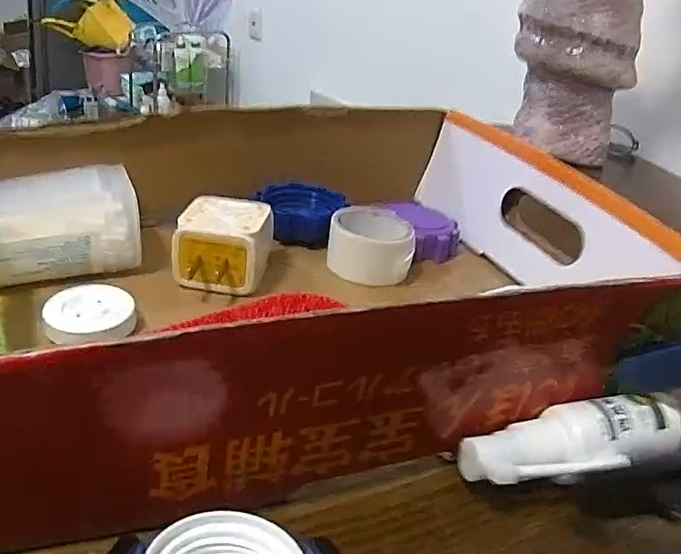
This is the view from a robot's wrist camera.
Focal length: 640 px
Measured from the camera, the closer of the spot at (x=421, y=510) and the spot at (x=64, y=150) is the spot at (x=421, y=510).
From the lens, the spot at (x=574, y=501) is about 212 millimetres away.
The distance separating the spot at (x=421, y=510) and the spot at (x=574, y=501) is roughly 61 millimetres.
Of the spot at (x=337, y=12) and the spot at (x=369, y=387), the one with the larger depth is the spot at (x=337, y=12).
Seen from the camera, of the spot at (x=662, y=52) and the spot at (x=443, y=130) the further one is the spot at (x=662, y=52).
